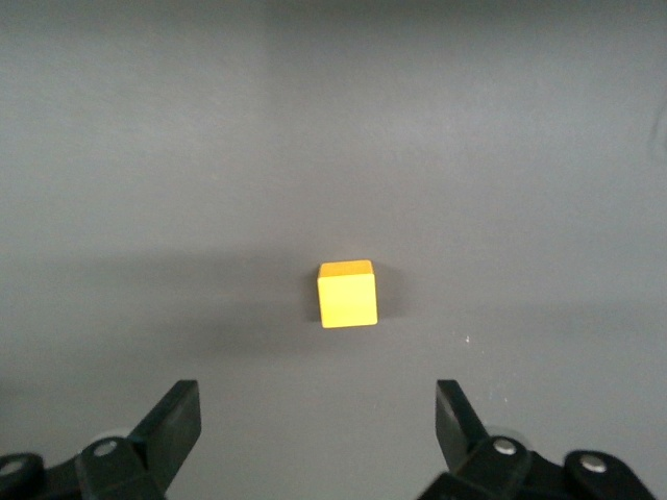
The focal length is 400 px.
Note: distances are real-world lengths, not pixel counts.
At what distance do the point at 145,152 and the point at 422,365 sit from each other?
0.35 metres

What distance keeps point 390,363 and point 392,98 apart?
0.885ft

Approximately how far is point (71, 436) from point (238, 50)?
45.8 cm

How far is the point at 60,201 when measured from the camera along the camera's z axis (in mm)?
395

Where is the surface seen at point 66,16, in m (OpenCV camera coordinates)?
(-0.241, -0.210, 0.357)

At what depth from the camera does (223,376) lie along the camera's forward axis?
438 millimetres

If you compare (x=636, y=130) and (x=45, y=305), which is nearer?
(x=636, y=130)

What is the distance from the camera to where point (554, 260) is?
0.41 m

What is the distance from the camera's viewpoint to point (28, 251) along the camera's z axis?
0.41 m

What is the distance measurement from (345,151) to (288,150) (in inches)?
2.15

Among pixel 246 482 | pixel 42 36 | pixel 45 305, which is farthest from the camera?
pixel 246 482

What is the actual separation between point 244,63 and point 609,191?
1.215 feet

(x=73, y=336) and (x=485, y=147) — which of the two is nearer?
(x=485, y=147)

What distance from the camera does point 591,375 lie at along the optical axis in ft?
1.44

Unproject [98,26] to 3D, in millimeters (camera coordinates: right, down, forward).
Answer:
(-214, -202, 359)

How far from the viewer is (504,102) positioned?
1.225ft

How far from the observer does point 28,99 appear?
0.37 metres

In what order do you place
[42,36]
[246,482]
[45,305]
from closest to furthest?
[42,36] → [45,305] → [246,482]

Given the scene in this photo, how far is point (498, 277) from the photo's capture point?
0.41 meters

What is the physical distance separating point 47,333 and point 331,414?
1.046 feet

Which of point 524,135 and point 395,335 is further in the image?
point 395,335

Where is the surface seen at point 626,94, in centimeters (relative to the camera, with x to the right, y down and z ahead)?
(27.1, -14.7, 37.2)

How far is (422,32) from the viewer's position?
0.36m
